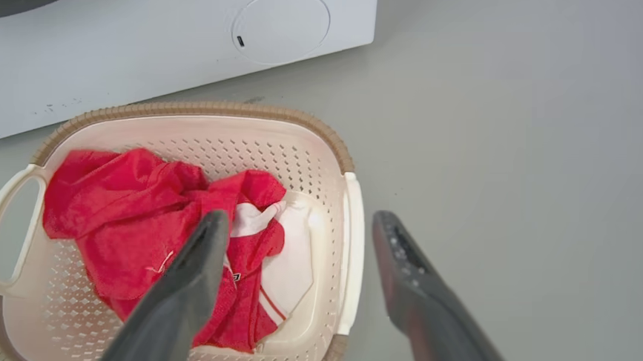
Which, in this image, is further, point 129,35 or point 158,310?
point 129,35

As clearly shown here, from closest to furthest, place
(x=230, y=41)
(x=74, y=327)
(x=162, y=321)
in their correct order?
(x=162, y=321)
(x=74, y=327)
(x=230, y=41)

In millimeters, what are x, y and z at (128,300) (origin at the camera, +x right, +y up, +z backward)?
(-192, -119, -339)

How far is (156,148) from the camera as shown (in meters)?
0.387

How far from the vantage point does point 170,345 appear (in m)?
0.066

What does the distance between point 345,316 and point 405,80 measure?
0.360m

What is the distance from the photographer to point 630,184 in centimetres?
43.3

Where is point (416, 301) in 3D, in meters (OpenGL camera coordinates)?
(0.020, -0.026, -0.079)

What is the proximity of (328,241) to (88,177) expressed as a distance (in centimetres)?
26.1

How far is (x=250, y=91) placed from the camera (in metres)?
0.522

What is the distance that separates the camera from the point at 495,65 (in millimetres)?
508

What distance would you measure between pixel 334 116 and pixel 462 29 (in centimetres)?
22.3

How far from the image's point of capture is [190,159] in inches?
16.18

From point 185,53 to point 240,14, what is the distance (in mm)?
88

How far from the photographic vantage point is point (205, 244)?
0.298ft

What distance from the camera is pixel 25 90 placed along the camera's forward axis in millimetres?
423

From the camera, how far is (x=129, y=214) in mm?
350

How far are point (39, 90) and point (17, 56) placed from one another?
64 millimetres

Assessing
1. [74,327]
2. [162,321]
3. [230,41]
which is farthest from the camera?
[230,41]

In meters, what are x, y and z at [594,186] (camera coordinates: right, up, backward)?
(0.314, -0.007, -0.437)

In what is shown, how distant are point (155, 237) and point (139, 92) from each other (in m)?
0.235

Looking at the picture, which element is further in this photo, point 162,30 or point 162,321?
point 162,30
